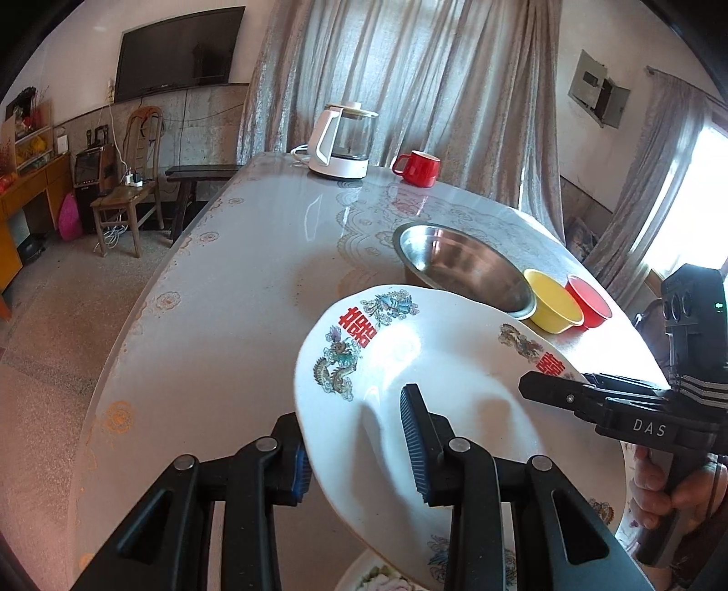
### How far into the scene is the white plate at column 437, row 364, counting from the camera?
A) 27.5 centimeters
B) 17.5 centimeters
B)

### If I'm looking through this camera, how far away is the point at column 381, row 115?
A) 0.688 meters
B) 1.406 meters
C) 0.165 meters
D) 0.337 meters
B)

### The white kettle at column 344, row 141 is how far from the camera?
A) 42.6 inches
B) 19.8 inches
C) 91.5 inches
B)

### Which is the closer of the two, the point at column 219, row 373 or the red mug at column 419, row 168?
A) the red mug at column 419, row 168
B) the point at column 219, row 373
B)

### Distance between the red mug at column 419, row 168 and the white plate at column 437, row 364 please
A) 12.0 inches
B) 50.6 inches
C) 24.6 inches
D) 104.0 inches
C)

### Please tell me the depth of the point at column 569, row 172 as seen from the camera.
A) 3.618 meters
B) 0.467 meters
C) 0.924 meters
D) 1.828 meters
D)

